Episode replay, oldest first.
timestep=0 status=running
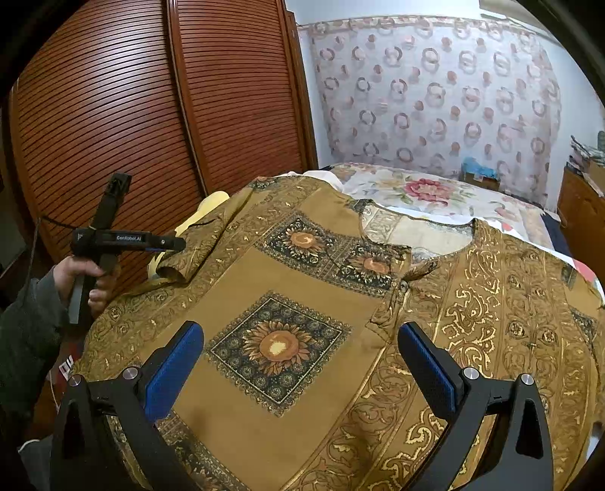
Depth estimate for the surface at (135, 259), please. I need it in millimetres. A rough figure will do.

692mm

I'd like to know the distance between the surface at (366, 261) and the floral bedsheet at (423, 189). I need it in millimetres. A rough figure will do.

1003mm

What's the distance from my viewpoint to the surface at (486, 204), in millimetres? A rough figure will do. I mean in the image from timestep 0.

870mm

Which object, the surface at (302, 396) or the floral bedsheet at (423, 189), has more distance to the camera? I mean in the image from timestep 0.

the floral bedsheet at (423, 189)

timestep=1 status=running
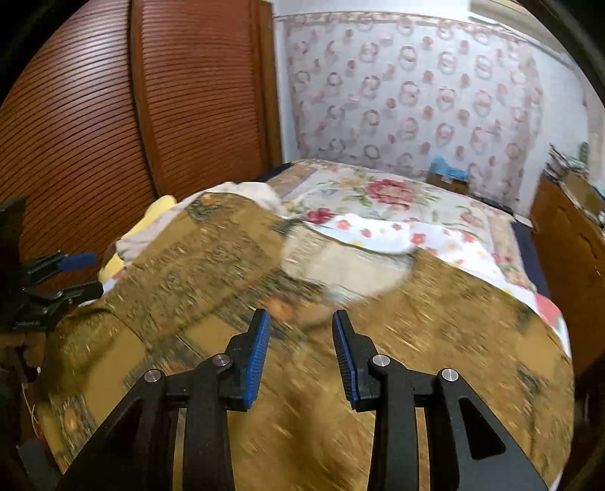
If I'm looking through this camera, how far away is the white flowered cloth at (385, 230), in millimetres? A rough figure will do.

694mm

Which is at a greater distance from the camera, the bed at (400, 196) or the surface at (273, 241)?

the bed at (400, 196)

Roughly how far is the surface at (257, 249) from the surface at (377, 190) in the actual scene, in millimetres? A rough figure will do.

918mm

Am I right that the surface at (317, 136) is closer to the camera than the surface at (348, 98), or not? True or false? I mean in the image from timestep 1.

false

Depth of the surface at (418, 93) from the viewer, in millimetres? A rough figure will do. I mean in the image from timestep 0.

1346mm

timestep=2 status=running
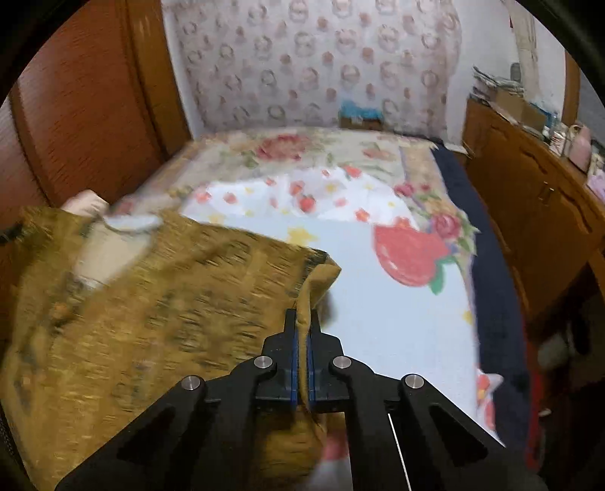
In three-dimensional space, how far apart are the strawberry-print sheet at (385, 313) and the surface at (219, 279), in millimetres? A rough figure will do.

114mm

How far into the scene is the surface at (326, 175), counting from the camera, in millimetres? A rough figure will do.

589mm

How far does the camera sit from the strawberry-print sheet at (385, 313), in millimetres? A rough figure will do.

137mm

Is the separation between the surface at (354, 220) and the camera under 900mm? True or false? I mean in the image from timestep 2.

true

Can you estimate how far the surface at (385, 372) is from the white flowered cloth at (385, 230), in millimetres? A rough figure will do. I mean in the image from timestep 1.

676mm

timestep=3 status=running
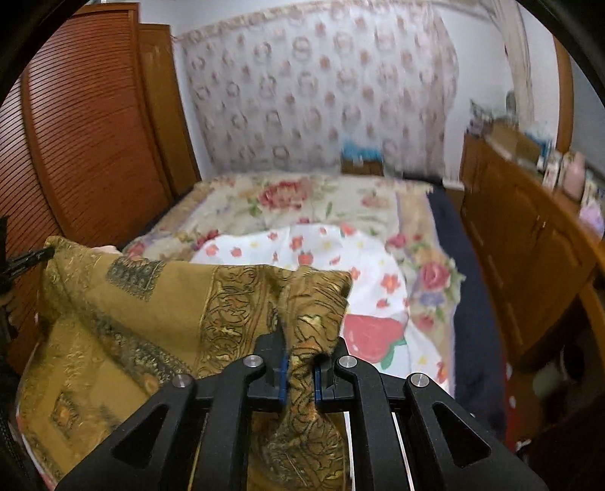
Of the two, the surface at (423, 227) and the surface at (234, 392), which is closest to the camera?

the surface at (234, 392)

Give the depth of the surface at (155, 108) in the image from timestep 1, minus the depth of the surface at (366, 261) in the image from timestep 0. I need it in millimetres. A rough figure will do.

324mm

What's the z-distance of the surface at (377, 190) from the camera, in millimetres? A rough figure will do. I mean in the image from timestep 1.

1056mm

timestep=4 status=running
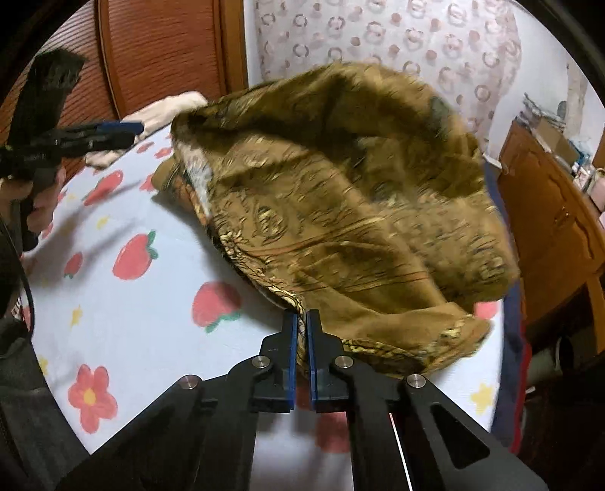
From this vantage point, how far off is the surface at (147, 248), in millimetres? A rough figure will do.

173mm

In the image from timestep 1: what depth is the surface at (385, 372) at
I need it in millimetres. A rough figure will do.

69mm

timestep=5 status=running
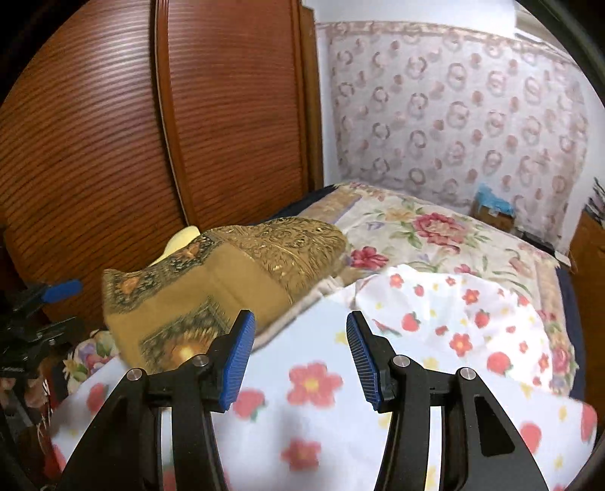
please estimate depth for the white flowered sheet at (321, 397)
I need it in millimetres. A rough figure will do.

170mm

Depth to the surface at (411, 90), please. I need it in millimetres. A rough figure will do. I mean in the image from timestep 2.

1215mm

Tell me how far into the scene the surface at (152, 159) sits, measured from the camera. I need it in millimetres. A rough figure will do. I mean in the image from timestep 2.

1003mm

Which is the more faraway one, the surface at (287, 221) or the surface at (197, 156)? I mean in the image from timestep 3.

the surface at (197, 156)

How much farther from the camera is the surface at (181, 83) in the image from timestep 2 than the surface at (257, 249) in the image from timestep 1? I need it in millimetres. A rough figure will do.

1137mm

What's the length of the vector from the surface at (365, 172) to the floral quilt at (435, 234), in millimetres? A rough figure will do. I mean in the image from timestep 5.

1201mm

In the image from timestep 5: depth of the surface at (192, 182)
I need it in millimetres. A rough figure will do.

736mm

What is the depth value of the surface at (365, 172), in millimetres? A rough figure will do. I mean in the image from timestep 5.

1863mm

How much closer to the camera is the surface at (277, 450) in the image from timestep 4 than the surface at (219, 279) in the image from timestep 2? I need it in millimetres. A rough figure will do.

68mm

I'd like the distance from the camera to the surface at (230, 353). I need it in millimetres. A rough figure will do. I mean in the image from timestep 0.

218mm

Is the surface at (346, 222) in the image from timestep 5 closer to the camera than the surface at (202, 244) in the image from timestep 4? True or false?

false

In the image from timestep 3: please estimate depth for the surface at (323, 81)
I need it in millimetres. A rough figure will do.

1368mm

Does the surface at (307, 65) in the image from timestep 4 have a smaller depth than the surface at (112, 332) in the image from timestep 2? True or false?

false

